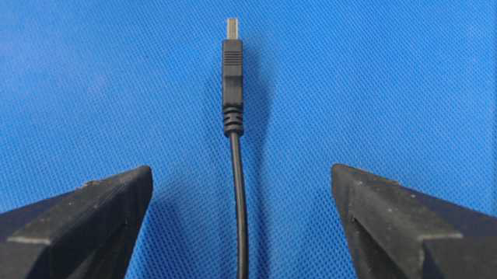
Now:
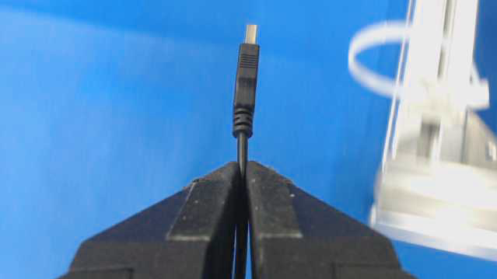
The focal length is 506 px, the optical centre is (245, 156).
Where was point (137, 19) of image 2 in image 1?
out of view
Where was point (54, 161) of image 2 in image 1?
out of view
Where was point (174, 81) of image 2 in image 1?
out of view
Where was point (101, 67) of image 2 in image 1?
out of view
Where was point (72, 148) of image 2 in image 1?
out of view
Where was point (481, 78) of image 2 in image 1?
out of view
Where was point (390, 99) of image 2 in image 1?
out of view
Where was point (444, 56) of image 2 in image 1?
out of view
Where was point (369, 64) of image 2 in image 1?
out of view
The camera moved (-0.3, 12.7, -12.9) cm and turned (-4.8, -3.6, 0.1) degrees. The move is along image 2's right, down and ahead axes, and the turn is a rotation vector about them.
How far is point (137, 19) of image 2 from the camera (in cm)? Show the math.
Match in image 1: out of view, so can't triangulate
Estimated depth ≈ 28.6 cm
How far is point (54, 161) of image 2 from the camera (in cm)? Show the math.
Match in image 1: out of view, so can't triangulate
Estimated depth ≈ 25.5 cm
